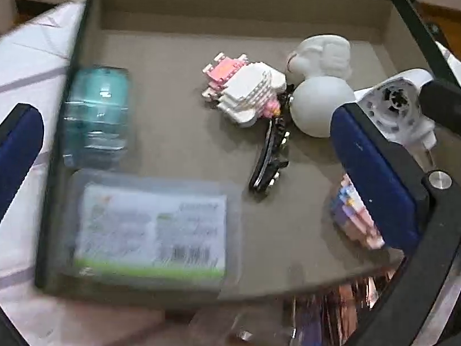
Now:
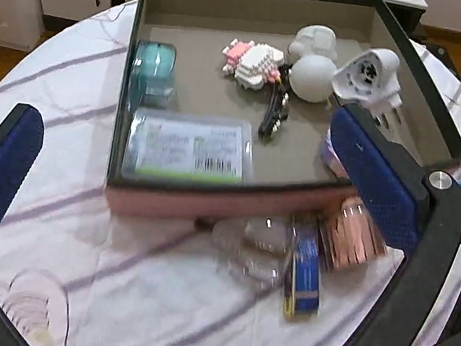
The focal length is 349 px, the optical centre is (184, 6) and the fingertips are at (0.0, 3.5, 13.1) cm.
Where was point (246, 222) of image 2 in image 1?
[233, 316]
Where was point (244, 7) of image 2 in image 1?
[228, 3]
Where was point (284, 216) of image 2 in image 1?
[282, 299]
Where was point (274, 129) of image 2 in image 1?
[270, 183]
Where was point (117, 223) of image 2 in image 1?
[64, 311]
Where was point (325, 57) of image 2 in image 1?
[338, 78]
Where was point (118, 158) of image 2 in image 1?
[50, 245]
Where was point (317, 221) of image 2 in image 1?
[324, 304]
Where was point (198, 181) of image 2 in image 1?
[163, 277]
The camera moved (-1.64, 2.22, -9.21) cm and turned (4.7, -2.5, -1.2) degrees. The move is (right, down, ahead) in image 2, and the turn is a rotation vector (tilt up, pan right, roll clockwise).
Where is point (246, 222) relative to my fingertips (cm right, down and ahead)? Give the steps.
In image 1: (233, 316)
Lens distortion: too large to triangulate
Depth ≈ 20.9 cm
Right of the camera ≈ 4.4 cm
Down from the camera ≈ 15.2 cm
From the fingertips = (right, down, depth) − fingertips = (4.4, 15.2, 20.9) − (0.0, 3.5, 13.1) = (4.4, 11.7, 7.8) cm
If I closed now, would that point be between the fingertips? no
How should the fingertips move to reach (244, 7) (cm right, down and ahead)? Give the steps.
In image 1: (228, 3)
Lens distortion: small
Corrected for the turn = (228, 3) rotated by (-4.7, 2.5, 1.2) degrees = (243, 33)
Parallax in y = 33 − 7 = 26 px
Pixels from centre = 33 − 6 = 27 px
Depth = (focal length × move down − pixels from centre × move ahead) ÷ parallax = (349 × 2.22 − 27 × (-9.21)) ÷ 26 = (774.78 − (-248.67)) ÷ 26 = 1023.45 ÷ 26 = 39.4 cm
Right of the camera ≈ 6.9 cm
Down from the camera ≈ 0.1 cm
From the fingertips = (right, down, depth) − fingertips = (6.9, 0.1, 39.4) − (0.0, 3.5, 13.1) = (6.9, -3.4, 26.3) cm
If I closed now, would that point be between the fingertips? no
